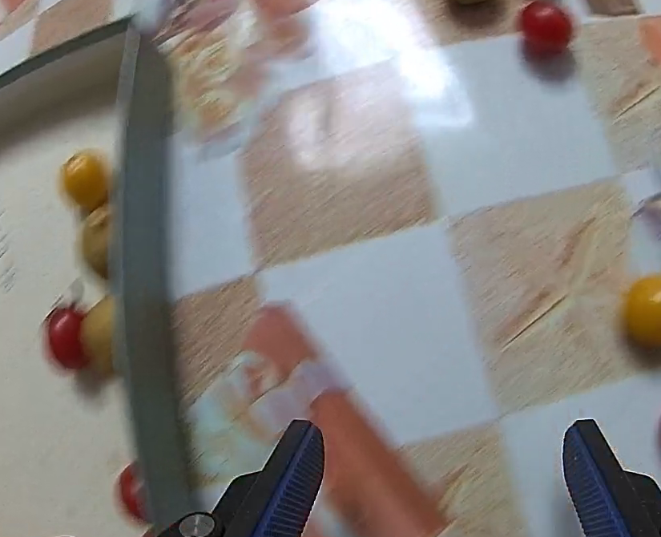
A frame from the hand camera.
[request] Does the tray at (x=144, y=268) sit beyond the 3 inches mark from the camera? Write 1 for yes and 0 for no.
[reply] 1
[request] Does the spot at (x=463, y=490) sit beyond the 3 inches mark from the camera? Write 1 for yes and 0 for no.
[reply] 1
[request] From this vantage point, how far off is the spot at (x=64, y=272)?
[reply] ~7.2 inches.
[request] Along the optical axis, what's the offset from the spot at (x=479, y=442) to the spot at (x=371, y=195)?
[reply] ~0.9 inches.
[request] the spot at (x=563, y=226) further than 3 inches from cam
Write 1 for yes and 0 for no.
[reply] 1
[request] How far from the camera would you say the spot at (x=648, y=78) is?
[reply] ~5.9 inches.
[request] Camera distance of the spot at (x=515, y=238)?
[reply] ~5.9 inches.
